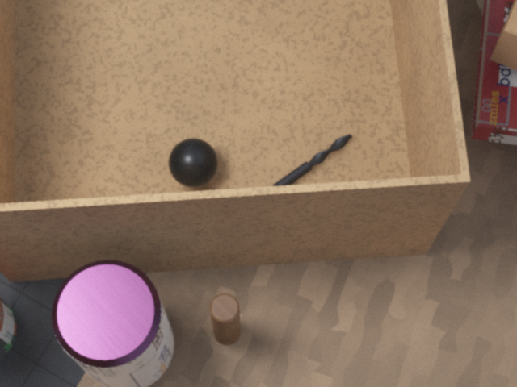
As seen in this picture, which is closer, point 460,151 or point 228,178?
point 460,151

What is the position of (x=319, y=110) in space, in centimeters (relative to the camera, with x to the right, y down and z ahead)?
(4.6, -6.3, 82.3)

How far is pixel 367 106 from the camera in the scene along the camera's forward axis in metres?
0.824

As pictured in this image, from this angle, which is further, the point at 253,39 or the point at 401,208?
the point at 253,39

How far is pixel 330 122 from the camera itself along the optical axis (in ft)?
2.689

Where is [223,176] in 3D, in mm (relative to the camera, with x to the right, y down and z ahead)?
(-26, -12, 806)

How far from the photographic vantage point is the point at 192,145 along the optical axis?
77.7 cm

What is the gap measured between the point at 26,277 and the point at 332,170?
0.235 metres

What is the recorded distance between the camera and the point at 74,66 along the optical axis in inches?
32.75

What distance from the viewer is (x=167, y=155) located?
811mm

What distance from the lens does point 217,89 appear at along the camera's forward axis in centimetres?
82.7

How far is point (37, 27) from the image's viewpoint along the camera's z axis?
842 millimetres

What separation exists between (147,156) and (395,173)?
0.184 meters

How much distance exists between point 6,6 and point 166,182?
0.582ft

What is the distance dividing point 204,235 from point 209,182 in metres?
0.110

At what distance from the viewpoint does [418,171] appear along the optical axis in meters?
0.774

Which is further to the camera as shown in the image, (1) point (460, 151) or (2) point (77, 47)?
(2) point (77, 47)

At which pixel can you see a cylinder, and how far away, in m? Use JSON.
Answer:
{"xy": [225, 318], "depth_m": 0.689}
